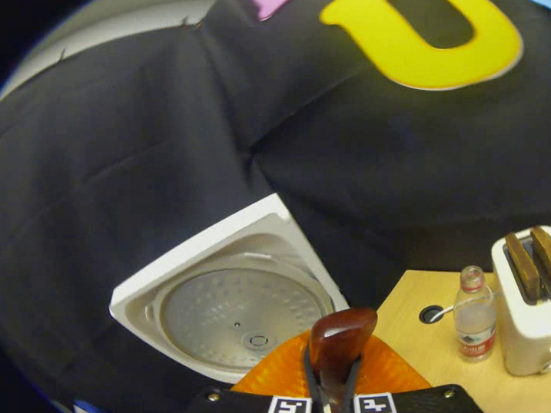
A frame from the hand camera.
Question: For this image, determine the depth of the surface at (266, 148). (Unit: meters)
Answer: 0.602 meters.

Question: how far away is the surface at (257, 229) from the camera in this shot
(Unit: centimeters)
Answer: 19.8 centimeters.

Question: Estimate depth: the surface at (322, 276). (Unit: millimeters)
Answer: 218 millimeters.

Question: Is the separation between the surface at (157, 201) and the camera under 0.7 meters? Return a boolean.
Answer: False

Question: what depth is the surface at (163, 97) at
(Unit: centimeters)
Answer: 74.5 centimeters.

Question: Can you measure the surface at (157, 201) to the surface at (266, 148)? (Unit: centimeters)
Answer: 51.7 centimeters.

